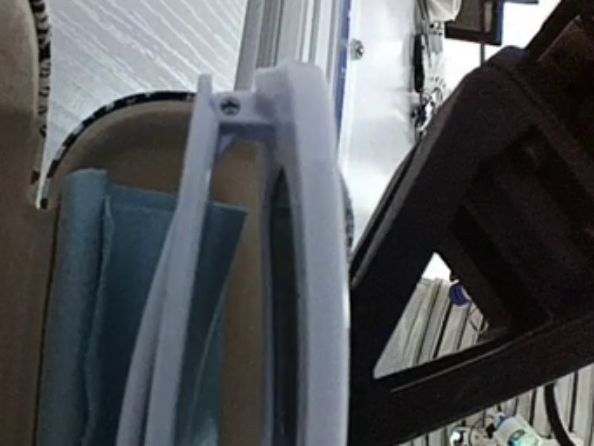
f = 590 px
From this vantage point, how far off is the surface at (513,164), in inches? It's 4.6 inches away.
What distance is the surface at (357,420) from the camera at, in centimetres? About 10.2 centimetres from the camera.
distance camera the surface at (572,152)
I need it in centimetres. Looks like 10.9 centimetres.
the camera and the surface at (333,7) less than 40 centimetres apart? yes
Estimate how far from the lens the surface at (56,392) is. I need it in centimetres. Around 7.1 centimetres.
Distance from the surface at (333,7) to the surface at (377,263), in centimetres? Roughly 21.1 centimetres in a straight line.
